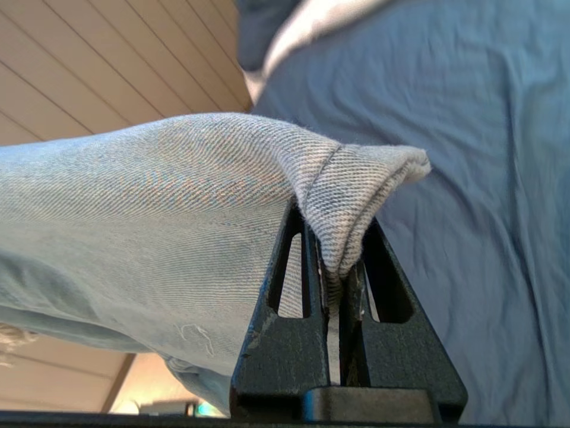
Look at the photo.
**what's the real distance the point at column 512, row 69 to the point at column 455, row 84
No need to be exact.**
That's roughly 89 millimetres.

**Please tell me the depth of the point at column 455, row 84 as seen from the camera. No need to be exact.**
Roughly 664 millimetres.

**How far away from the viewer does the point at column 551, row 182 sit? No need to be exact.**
I'd say 516 millimetres.

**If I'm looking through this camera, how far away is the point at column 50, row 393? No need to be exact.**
Its depth is about 1305 millimetres.

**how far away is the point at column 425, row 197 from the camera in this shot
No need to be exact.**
595 millimetres.

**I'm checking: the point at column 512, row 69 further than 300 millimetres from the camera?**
Yep

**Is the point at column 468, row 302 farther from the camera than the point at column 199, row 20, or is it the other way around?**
The farther one is the point at column 199, row 20.

